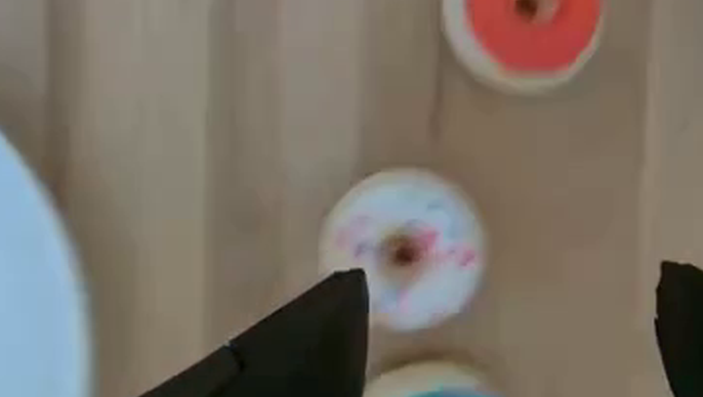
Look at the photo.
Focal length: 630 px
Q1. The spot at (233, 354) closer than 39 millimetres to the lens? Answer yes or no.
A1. no

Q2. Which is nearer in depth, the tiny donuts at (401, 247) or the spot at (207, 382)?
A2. spot at (207, 382)

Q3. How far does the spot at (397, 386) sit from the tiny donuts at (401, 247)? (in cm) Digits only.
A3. 4.5

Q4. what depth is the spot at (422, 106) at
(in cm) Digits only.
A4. 20.5

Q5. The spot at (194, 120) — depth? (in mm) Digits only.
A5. 207

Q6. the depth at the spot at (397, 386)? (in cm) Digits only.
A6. 20.5

